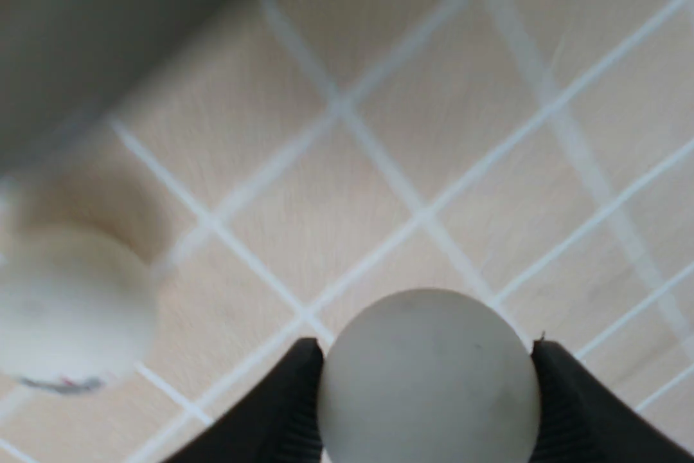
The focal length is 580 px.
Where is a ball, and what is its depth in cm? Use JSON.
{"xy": [429, 394], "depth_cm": 8.8}
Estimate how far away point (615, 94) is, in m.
0.18
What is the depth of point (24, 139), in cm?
15.3
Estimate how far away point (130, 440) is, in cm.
19.4
